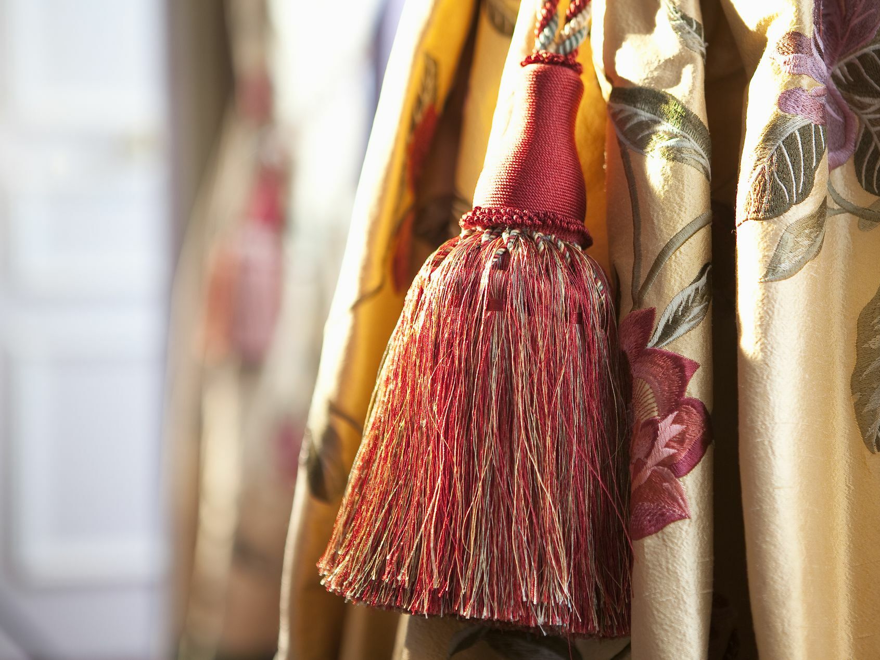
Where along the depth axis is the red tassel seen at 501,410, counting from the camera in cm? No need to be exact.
~25 centimetres.
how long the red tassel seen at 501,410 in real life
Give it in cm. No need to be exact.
~16 centimetres.
